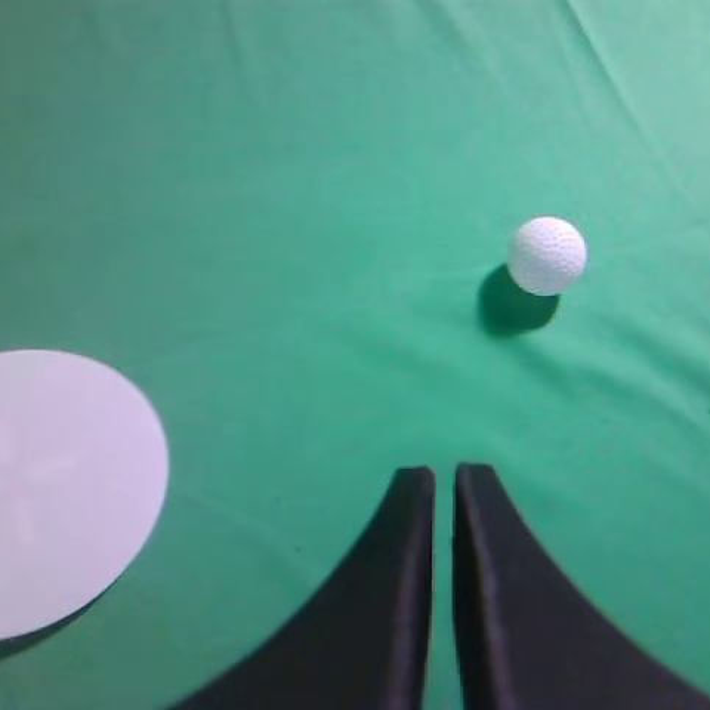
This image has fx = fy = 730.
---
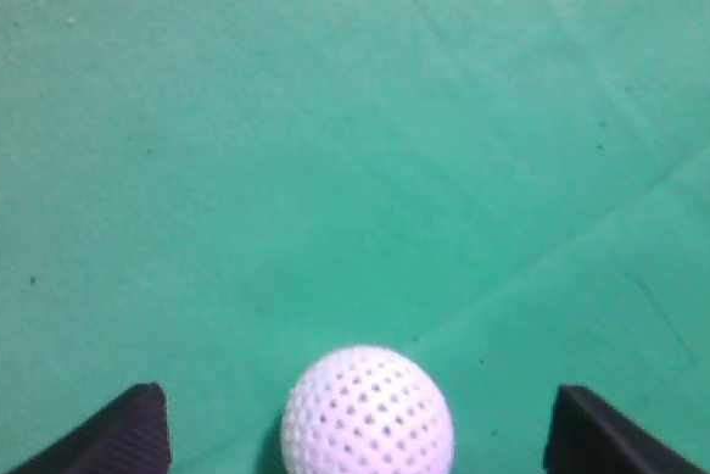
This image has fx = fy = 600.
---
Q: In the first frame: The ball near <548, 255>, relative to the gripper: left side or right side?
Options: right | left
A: right
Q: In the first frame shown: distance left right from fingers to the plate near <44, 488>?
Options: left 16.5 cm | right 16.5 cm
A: left 16.5 cm
